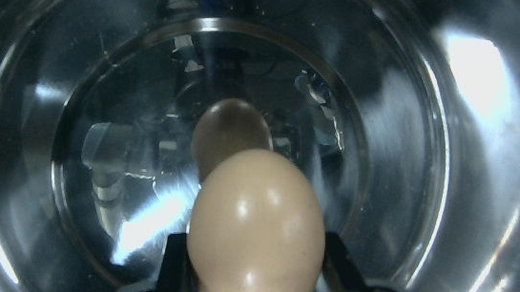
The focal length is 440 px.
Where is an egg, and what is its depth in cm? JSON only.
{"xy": [256, 238], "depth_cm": 12.7}
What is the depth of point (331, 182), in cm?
18.3
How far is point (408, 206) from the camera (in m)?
0.17
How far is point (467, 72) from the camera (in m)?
0.14
